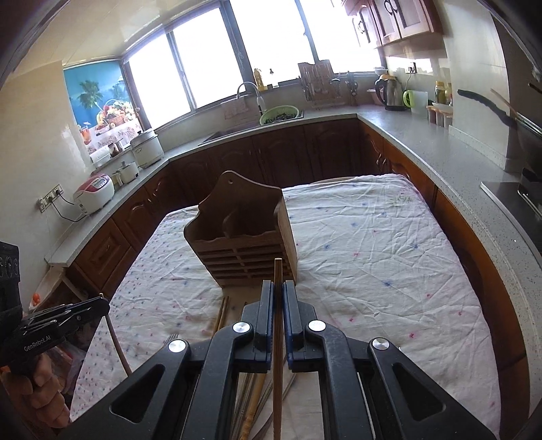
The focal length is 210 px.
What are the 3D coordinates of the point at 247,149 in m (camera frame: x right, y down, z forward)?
(-0.191, -0.571, 1.348)

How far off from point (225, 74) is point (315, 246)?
2.064 metres

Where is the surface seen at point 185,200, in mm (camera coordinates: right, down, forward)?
(-762, -270, 1652)

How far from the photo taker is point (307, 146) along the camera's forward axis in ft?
4.218

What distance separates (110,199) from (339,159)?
1592 mm

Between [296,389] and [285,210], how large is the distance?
0.821ft

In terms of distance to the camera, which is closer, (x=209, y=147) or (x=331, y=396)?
(x=331, y=396)

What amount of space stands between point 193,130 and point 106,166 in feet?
3.068

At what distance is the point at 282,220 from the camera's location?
280 millimetres

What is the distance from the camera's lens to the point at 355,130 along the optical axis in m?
1.149

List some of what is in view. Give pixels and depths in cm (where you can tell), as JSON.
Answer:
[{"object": "white cloth", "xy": [373, 254], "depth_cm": 33.6}, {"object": "darker chopstick", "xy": [278, 338]}]

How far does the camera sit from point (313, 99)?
137.2 cm

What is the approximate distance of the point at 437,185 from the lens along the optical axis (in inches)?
15.41

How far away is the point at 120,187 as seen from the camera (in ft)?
4.076

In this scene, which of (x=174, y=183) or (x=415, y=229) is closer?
(x=415, y=229)

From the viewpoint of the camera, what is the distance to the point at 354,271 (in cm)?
32.2

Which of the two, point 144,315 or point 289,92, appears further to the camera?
point 289,92

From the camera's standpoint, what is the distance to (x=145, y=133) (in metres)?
1.392
